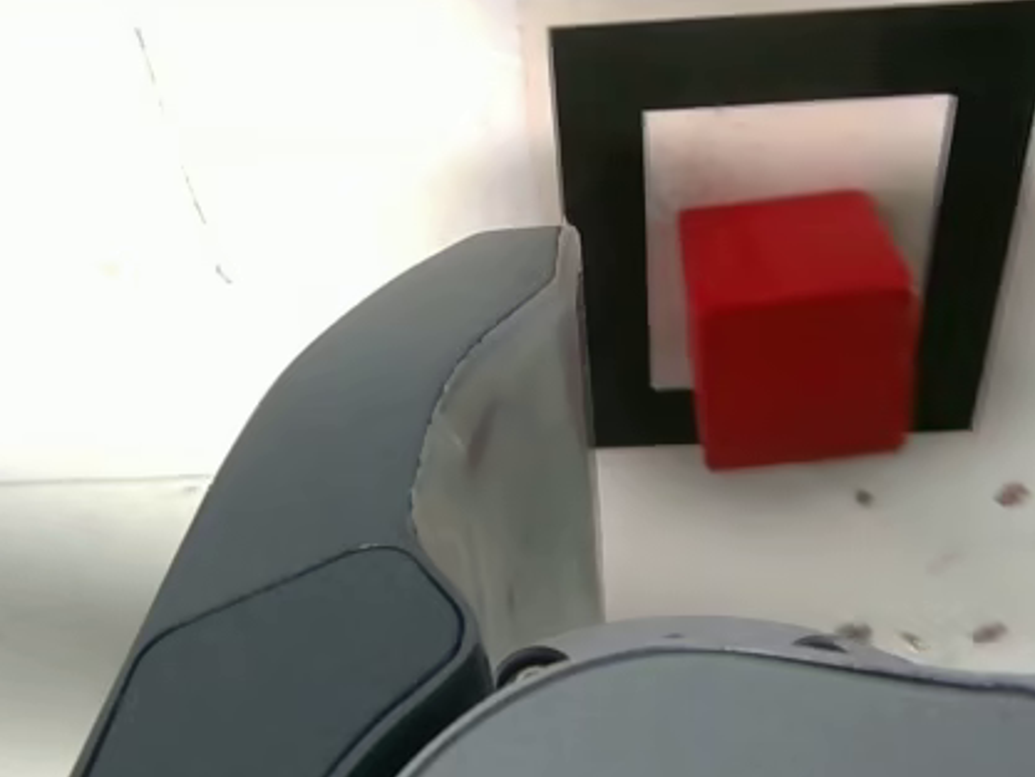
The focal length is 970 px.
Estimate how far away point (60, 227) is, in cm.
21.1
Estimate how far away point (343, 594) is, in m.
0.072
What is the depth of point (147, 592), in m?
0.277
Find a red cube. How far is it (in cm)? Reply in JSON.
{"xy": [800, 281], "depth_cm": 17.8}
